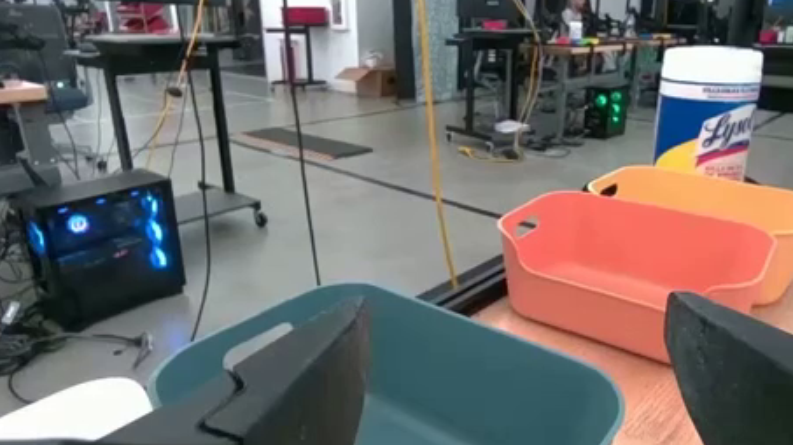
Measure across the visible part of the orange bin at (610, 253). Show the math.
Real size ≈ 18.8 cm
Opposite edges: (504, 252), (753, 302)
Size in the image = sqrt((753 - 504)^2 + (302 - 252)^2) = 254 px
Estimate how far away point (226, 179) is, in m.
2.77
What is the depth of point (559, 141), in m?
4.11
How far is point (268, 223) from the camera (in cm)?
263.0
